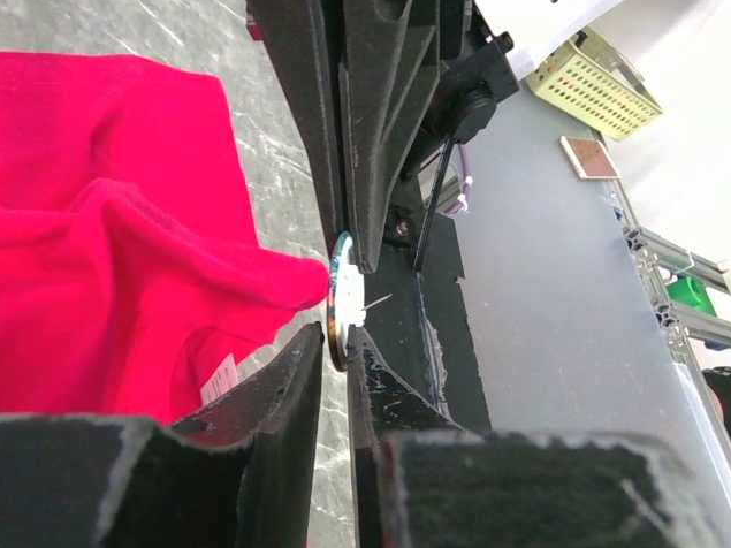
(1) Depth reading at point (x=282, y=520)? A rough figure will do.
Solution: About 80 millimeters
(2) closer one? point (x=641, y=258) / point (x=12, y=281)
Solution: Point (x=12, y=281)
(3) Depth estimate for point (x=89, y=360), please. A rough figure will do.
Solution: About 202 millimeters
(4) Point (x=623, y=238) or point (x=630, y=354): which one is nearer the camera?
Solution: Point (x=630, y=354)
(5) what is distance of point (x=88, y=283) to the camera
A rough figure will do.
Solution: About 201 millimeters
